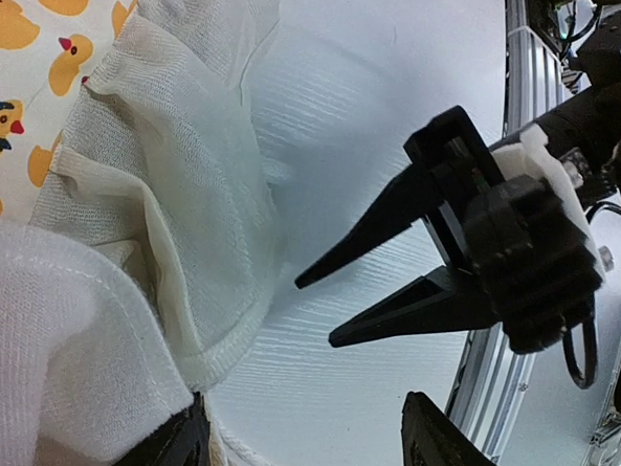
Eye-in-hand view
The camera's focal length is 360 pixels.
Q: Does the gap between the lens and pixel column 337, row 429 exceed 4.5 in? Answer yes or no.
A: yes
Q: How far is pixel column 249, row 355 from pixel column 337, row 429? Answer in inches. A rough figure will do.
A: ~4 in
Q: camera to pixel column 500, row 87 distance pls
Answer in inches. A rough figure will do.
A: ~12 in
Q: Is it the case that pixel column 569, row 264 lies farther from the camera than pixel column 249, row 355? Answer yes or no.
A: no
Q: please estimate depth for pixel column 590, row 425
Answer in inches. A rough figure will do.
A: ~19 in
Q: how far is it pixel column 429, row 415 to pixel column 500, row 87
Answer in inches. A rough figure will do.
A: ~14 in
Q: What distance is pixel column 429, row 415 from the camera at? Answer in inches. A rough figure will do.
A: ~3 in
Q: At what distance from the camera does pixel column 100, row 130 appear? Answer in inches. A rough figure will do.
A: ~6 in
